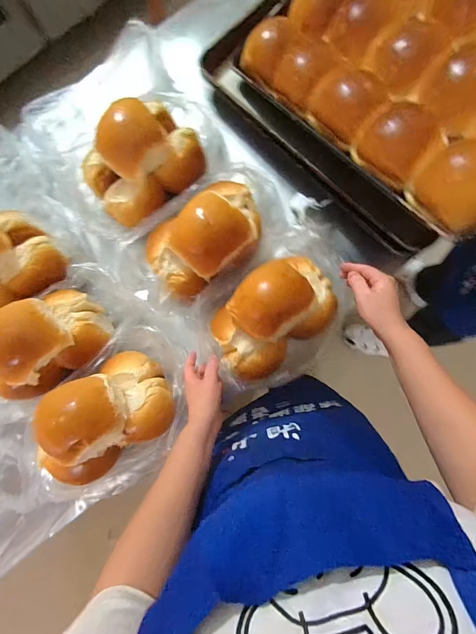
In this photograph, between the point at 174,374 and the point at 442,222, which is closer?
the point at 442,222

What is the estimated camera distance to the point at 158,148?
58.0cm

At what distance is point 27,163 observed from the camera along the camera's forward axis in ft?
2.242

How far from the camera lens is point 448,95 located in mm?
481

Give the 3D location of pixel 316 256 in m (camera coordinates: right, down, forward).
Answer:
(0.149, -0.114, 0.605)

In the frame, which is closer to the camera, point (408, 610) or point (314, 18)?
point (408, 610)

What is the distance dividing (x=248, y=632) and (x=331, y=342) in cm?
123.4

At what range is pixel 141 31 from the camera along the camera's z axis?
0.657 m

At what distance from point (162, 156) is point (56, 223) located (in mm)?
271

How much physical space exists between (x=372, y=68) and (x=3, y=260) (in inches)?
29.07

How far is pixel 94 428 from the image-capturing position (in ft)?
1.555

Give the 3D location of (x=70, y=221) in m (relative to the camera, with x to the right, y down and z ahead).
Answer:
(-0.349, -0.198, 0.665)

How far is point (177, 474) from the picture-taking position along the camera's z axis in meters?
0.434

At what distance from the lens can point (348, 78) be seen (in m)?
0.526

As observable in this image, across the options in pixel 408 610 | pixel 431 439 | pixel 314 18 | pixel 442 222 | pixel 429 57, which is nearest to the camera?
pixel 408 610

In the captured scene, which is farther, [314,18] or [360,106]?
[314,18]

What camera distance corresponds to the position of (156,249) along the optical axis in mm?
573

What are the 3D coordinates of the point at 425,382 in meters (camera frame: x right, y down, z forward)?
(0.246, 0.086, 0.420)

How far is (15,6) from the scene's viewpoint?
1361 millimetres

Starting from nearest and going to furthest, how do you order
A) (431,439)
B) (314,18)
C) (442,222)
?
(431,439) < (442,222) < (314,18)

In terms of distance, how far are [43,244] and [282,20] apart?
2.080 feet

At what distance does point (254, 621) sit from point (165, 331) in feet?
1.706

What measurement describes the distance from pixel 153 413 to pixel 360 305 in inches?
14.84
